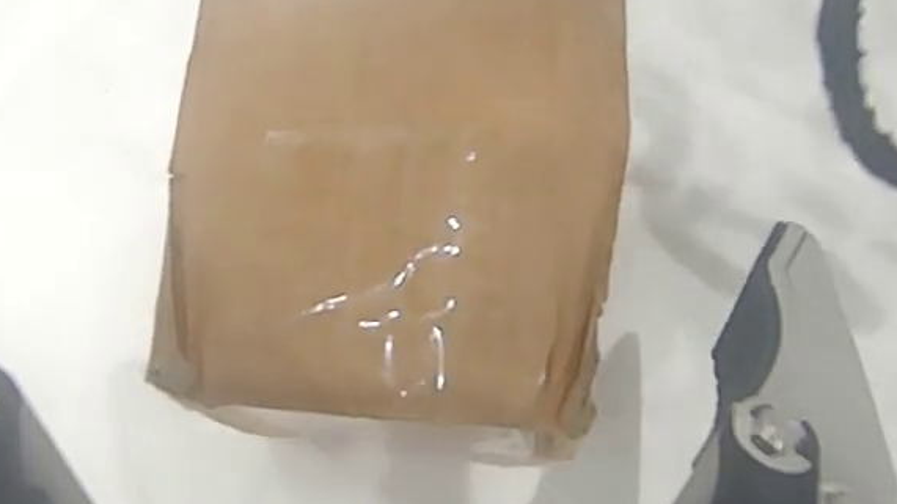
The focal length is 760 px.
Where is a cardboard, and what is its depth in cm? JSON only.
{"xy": [396, 170], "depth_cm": 11.8}
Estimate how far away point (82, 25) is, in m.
0.257
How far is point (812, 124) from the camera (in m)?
0.207
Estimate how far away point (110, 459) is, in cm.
20.0
